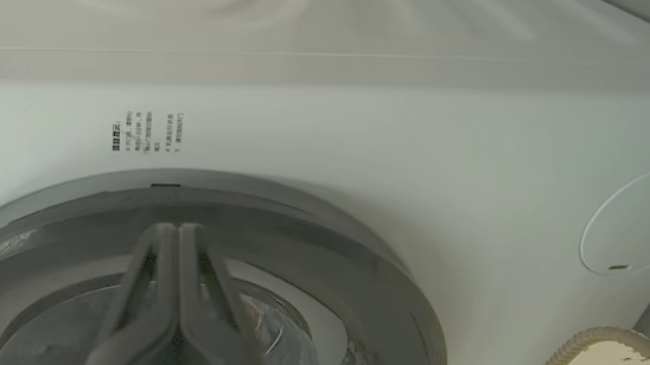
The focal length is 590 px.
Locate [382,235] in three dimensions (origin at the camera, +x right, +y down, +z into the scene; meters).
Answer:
(0.038, 0.037, 0.440)

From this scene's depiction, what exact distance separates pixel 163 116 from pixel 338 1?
21.8 centimetres

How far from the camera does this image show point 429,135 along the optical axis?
0.40 m

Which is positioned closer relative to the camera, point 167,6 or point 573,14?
point 167,6

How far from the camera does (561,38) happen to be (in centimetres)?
49.0

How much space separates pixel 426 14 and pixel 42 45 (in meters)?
0.30

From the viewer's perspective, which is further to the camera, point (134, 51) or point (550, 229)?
point (550, 229)

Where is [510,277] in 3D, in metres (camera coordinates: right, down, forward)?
(0.136, 0.073, 0.502)

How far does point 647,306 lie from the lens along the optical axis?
22.39 inches

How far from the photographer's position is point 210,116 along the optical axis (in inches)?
13.56

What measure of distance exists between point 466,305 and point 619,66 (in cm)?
20.6

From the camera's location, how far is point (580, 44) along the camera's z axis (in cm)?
48.6

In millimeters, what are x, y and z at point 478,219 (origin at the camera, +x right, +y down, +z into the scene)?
(104, 26, 455)

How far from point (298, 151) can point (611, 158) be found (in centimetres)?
21.9

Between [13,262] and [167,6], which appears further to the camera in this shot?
[167,6]

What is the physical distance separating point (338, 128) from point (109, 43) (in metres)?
0.16

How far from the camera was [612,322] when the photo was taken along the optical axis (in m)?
0.57

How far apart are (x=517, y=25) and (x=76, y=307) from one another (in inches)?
15.91

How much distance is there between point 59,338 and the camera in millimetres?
419

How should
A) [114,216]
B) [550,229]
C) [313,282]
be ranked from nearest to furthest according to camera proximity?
[114,216]
[313,282]
[550,229]

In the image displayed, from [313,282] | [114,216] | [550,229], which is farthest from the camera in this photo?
[550,229]

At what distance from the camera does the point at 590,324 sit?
563mm

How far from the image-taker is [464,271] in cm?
48.6
